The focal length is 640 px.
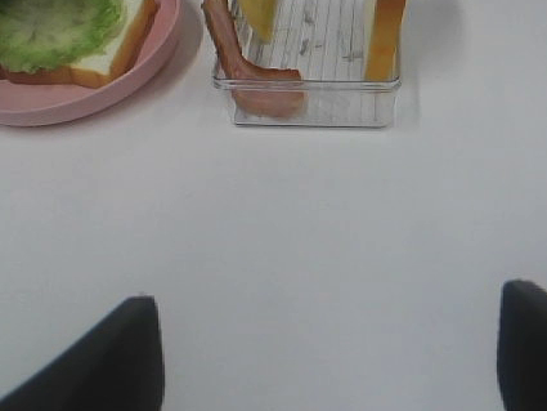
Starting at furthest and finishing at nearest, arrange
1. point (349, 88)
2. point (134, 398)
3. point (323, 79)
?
point (323, 79), point (349, 88), point (134, 398)

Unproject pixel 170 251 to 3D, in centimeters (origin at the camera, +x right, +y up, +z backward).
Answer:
(-6.6, -2.9, -42.2)

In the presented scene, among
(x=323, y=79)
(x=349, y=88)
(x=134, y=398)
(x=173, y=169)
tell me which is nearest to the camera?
(x=134, y=398)

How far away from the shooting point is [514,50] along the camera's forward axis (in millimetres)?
500

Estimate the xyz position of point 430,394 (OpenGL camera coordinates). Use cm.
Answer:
(8.4, -10.1, -34.7)

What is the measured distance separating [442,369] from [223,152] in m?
0.214

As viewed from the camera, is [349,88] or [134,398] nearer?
[134,398]

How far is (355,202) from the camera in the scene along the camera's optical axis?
1.405ft

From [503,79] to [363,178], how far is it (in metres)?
0.146

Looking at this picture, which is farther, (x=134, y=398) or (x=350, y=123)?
(x=350, y=123)

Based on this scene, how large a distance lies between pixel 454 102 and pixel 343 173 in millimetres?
108

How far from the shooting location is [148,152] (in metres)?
0.477

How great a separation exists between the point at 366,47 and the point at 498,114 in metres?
0.110

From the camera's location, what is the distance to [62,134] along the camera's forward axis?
19.54 inches

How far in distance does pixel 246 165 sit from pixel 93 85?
147 millimetres

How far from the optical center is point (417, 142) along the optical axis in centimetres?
45.4

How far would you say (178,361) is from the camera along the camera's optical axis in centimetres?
37.7

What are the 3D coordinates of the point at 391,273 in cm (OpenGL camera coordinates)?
(7.3, -4.2, -39.3)

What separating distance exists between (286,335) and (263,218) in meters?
0.086

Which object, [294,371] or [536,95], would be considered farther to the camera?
[536,95]

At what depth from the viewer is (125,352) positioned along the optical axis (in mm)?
102

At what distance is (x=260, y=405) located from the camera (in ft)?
1.168

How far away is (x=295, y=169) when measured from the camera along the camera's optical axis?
0.452 metres
